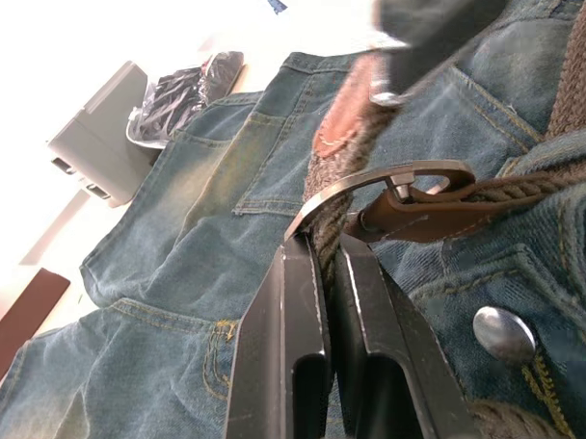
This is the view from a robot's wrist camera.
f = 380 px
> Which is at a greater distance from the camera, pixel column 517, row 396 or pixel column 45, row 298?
pixel column 45, row 298
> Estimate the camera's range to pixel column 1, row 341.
~378 mm
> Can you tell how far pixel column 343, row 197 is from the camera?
~82 mm
